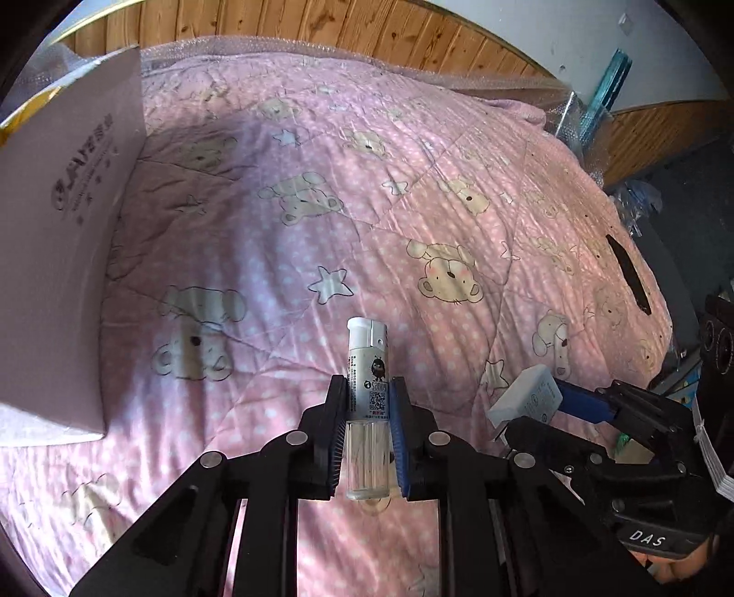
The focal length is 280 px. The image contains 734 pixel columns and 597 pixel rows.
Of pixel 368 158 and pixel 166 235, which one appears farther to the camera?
pixel 368 158

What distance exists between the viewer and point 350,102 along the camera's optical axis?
32.8 centimetres

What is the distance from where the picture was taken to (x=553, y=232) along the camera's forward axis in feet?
1.003

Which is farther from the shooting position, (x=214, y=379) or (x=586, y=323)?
(x=586, y=323)

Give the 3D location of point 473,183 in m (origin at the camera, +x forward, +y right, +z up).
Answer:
(0.291, 0.125, 0.150)

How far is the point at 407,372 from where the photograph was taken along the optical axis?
0.158 m

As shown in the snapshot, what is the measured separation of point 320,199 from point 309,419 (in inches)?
6.78

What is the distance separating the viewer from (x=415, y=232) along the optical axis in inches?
8.52

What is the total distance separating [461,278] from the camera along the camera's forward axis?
0.206m

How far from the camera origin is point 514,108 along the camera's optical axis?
0.624 m

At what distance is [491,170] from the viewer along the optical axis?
337mm

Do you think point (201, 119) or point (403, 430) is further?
point (201, 119)

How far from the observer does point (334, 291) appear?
0.560 ft

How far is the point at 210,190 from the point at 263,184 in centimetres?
4.4

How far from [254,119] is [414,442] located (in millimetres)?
341

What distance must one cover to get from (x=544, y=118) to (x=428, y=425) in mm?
1015

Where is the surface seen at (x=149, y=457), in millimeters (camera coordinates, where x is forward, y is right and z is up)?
(94, -107, -72)

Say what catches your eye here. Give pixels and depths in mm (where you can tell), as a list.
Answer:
- wooden headboard (320,27)
- white cardboard box (60,256)
- pink bear quilt (413,206): 233 mm
- clear lighter (368,362)
- adapter (527,397): 123 mm
